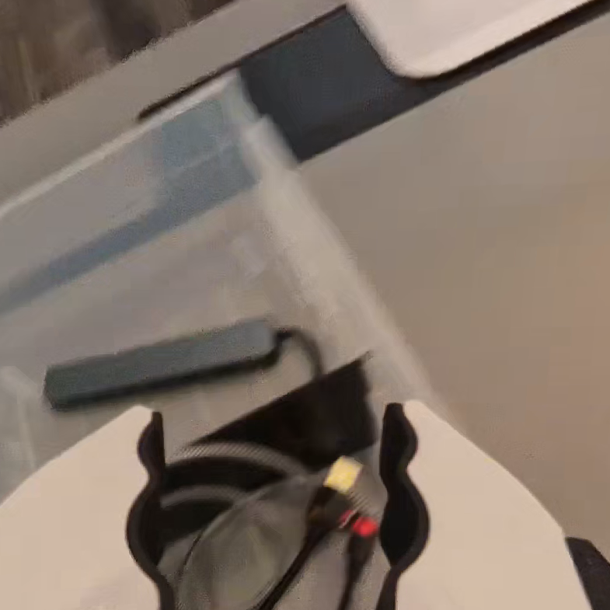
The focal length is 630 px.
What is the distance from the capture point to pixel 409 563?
0.082 meters

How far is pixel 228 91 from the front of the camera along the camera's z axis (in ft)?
0.985

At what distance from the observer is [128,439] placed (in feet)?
0.354

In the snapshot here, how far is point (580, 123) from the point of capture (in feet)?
1.220

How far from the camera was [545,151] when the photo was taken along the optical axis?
36.8cm

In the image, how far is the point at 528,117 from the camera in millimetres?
384

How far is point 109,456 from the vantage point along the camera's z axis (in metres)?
0.103

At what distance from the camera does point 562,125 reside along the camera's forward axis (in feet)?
1.229

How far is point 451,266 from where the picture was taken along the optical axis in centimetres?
34.1
